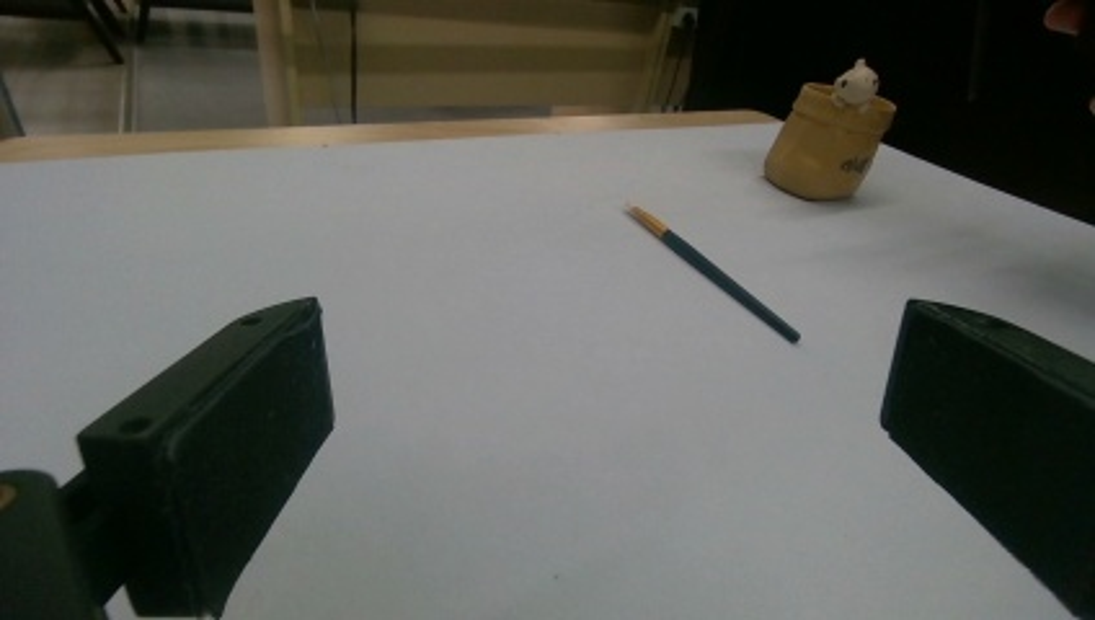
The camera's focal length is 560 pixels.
true width of the small tan holder cup: 0.07 metres
depth to the small tan holder cup: 0.43 metres
